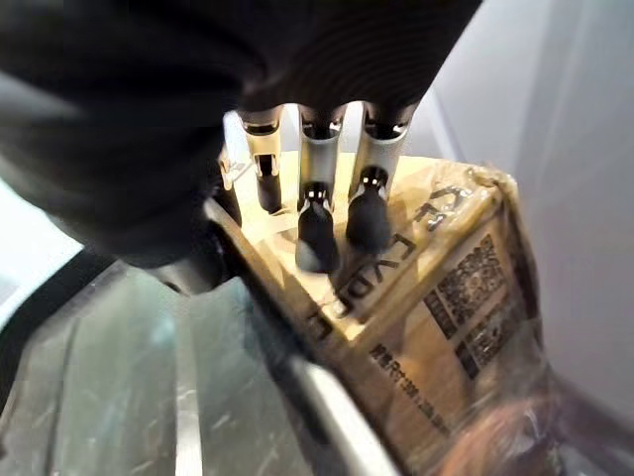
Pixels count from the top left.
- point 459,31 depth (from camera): 64 millimeters
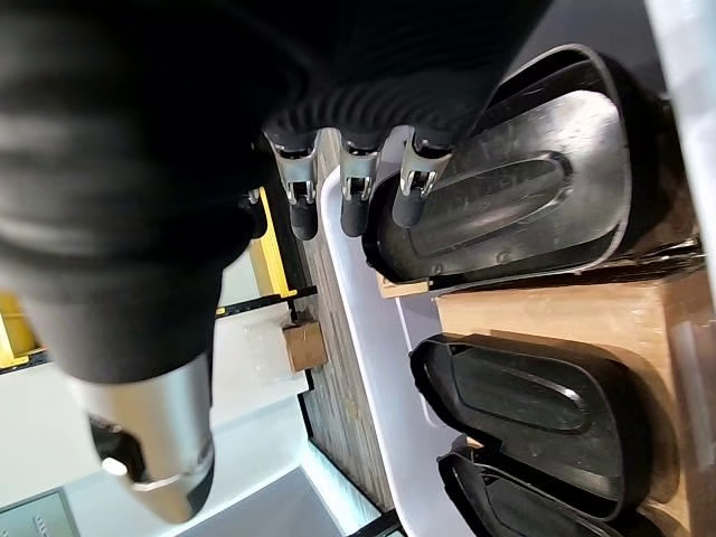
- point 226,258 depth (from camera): 64 millimeters
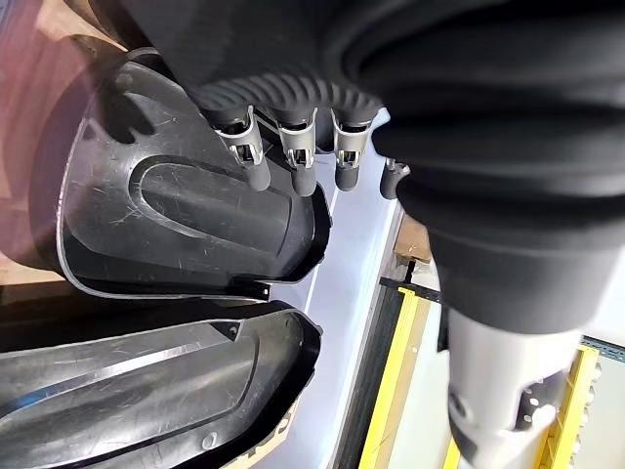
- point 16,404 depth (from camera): 186 millimeters
